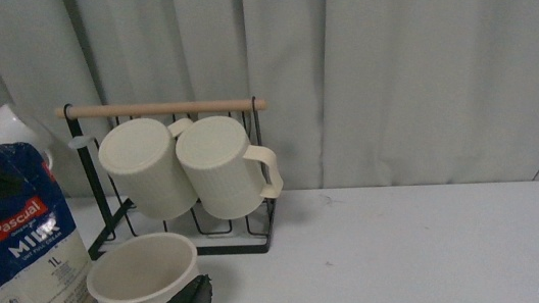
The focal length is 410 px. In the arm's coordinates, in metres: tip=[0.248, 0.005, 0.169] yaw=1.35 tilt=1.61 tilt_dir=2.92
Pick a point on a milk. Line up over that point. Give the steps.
Milk: pixel (36, 258)
Going straight down, the gripper lands: below the image
Gap right in the image ≈ -0.253 m
Gap up in the image ≈ 0.186 m
Image right, in the arm's axes = (cos(yaw), sin(yaw)) = (cos(1.35), sin(1.35)) = (0.219, 0.976)
Image up, in the arm's axes = (-sin(yaw), cos(yaw)) = (-0.976, 0.219)
Move = gap right * image right + gap up * image up = -0.253 * (0.219, 0.976) + 0.186 * (-0.976, 0.219) = (-0.237, -0.206) m
Target = tip + move = (0.248, 0.005) + (-0.237, -0.206) = (0.011, -0.201) m
Length of the move = sqrt((-0.237)^2 + (-0.206)^2) = 0.314 m
Lined up already (within 0.02 m)? 0.314 >= 0.02, so no
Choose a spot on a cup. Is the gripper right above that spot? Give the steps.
Cup: pixel (143, 273)
Going straight down, the gripper lands: below the image
Gap right in the image ≈ -0.205 m
Gap up in the image ≈ 0.246 m
Image right, in the arm's axes = (cos(yaw), sin(yaw)) = (cos(1.35), sin(1.35)) = (0.219, 0.976)
Image up, in the arm's axes = (-sin(yaw), cos(yaw)) = (-0.976, 0.219)
Move = gap right * image right + gap up * image up = -0.205 * (0.219, 0.976) + 0.246 * (-0.976, 0.219) = (-0.285, -0.146) m
Target = tip + move = (0.248, 0.005) + (-0.285, -0.146) = (-0.037, -0.141) m
Length of the move = sqrt((-0.285)^2 + (-0.146)^2) = 0.320 m
Lined up (within 0.02 m)? 0.320 >= 0.02, so no
